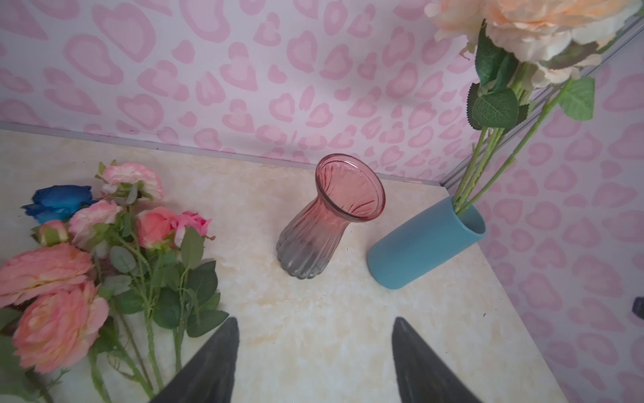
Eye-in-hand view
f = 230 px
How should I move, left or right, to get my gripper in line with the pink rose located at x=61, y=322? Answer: left
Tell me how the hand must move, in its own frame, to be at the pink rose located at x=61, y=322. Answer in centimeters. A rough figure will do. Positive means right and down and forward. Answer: (-24, 11, 9)
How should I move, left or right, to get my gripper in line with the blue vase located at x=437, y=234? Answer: right
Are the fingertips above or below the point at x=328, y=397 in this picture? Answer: above
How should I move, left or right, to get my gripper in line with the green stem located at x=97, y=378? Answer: left
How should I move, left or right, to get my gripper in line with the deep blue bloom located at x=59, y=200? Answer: left
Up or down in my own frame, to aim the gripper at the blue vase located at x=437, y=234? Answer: down
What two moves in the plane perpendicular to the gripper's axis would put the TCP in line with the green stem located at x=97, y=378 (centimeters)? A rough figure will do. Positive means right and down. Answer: (-23, 18)
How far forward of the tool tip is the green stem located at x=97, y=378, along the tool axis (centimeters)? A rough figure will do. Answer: 8
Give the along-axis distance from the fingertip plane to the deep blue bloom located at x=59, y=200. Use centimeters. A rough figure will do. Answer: 21
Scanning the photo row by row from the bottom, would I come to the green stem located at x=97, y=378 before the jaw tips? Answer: yes
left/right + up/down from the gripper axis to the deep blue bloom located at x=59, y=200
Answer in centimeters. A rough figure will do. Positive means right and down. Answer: (-33, 5)
